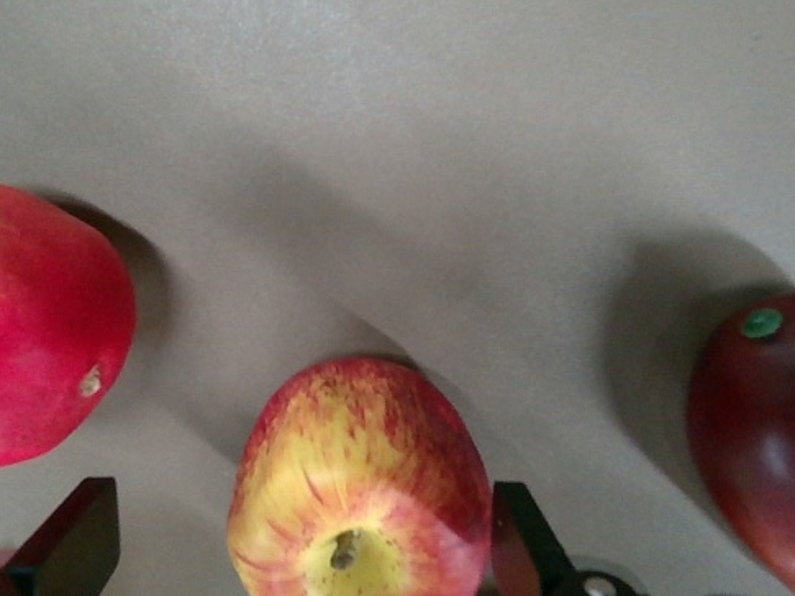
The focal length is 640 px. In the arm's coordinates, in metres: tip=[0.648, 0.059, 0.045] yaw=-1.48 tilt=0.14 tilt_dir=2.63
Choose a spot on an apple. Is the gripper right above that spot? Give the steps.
Apple: pixel (361, 506)
Spot straight below the gripper: (304, 515)
Offset right in the image ≈ 0.015 m
Offset up in the image ≈ 0.013 m
Image right, in the arm's axes = (cos(yaw), sin(yaw)) = (cos(-1.48), sin(-1.48)) = (0.091, -0.996)
Image up, in the arm's axes = (-sin(yaw), cos(yaw)) = (0.996, 0.091)
Move = offset right × image right + offset up × image up = 0.015 × (0.091, -0.996) + 0.013 × (0.996, 0.091) = (0.014, -0.014) m
Goal = tip + move = (0.648, 0.059) + (0.014, -0.014) = (0.662, 0.045) m
Distance to move = √(0.014² + (-0.014)²) = 0.01980 m
Lined up (within 0.02 m)? 0.01980 < 0.02, so yes
